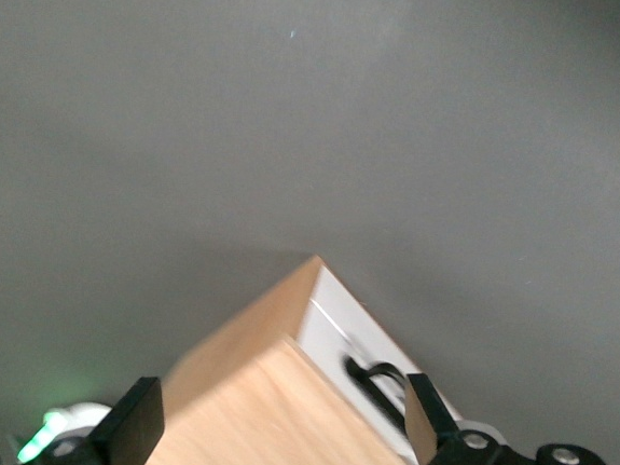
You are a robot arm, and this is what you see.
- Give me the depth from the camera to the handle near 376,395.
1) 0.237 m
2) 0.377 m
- 2
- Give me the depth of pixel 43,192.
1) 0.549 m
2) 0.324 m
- 1
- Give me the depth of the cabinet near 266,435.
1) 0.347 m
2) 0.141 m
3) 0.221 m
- 1
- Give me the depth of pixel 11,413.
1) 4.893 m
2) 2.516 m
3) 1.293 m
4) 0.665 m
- 4
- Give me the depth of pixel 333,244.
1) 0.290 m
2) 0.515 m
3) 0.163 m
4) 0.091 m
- 2
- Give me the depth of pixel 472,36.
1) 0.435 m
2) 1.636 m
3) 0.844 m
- 1
